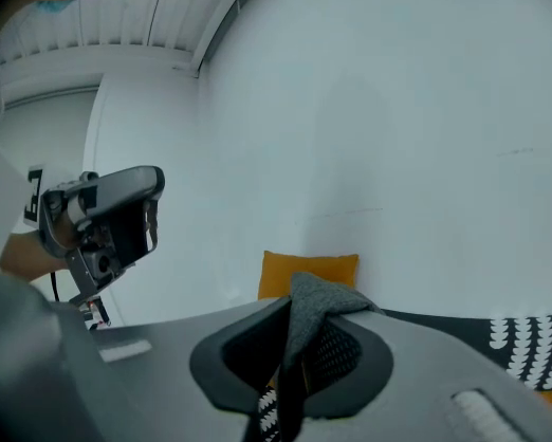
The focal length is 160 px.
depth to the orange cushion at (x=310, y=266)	46.8 cm.
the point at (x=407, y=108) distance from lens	24.5 cm.
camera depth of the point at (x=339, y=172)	41.5 cm.
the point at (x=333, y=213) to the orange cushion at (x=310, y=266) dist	17.9 cm.
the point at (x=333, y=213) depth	45.1 cm.
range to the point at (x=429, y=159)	23.4 cm.
